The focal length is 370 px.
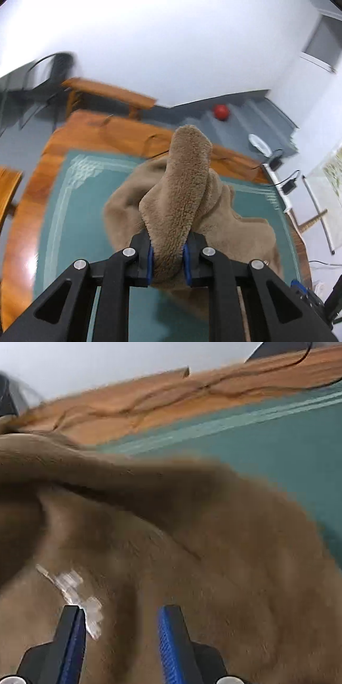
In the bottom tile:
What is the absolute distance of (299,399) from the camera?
418mm

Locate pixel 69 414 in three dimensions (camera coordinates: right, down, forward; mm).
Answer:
(-188, -187, 659)

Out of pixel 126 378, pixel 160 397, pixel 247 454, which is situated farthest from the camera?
pixel 126 378

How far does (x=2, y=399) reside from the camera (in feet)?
6.01

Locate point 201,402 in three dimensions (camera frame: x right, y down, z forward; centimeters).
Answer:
(4.5, -15.2, 49.6)

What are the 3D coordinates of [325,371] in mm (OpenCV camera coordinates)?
(220, -195, 457)

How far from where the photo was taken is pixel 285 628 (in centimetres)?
17.8

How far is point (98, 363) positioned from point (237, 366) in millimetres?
1475

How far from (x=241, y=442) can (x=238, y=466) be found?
45 millimetres

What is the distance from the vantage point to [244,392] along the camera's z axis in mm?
478

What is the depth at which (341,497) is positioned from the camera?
11.01 inches

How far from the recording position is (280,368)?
506mm

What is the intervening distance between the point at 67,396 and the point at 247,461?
1778 mm

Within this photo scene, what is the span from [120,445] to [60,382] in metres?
1.65

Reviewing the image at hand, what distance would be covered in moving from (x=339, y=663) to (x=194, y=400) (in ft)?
1.40

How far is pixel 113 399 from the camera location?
633 millimetres

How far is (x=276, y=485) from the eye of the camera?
1.035 ft

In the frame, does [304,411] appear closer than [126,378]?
Yes

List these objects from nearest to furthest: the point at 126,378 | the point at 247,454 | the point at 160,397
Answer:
the point at 247,454 → the point at 160,397 → the point at 126,378

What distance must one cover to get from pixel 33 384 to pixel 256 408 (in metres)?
1.82

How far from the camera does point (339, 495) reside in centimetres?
28.2
